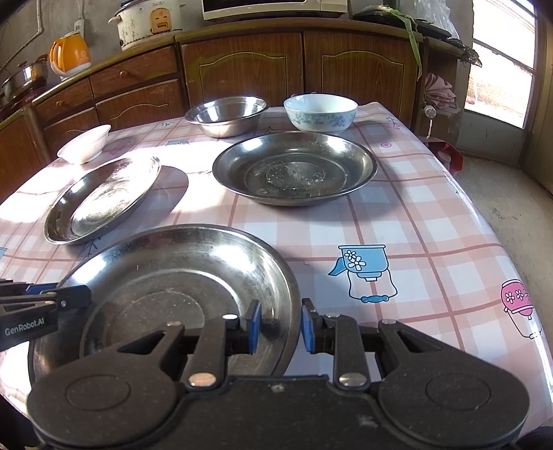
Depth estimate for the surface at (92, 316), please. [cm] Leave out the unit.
16.1
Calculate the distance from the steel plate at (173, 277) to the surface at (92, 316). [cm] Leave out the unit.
7.9
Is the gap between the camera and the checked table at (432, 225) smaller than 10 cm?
No.
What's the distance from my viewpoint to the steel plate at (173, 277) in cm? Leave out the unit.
20.0
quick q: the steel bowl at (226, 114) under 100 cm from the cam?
Yes.
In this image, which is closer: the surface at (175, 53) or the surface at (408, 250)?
surface at (408, 250)
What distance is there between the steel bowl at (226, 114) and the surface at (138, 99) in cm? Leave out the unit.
49.0
